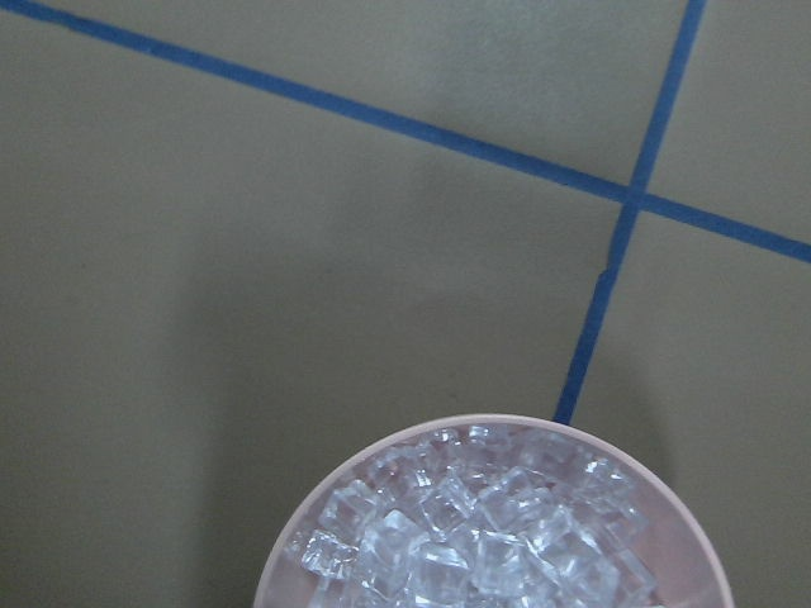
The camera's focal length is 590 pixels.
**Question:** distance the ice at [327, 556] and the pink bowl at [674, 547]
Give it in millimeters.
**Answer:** 161 millimeters

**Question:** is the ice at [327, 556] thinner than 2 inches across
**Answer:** yes

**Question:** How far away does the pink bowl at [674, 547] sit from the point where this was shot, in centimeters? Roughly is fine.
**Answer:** 26 centimeters

